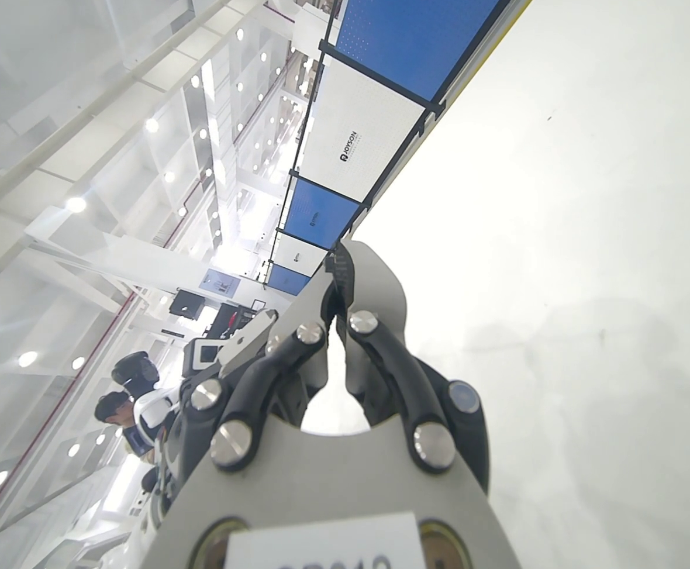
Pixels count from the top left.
Not the pixel distance, the real one: how far is point (x=97, y=313) from point (x=115, y=91) (m)? Just the number.
=> 4.8
Compare point (x=115, y=91) with point (x=97, y=313): which one is closer to the camera?
=> point (x=115, y=91)
How do point (x=57, y=164) and point (x=416, y=206) compare, which is closer to the camera?
=> point (x=416, y=206)
What is the true 3D distance from point (x=57, y=164) to point (x=416, y=206) (m)? Just the number.
=> 6.9
What is the distance between the camera and point (x=36, y=202) (m)? Just the number.
=> 4.3
Work out whether point (x=106, y=88) or point (x=128, y=303) is the more distant one.
=> point (x=128, y=303)
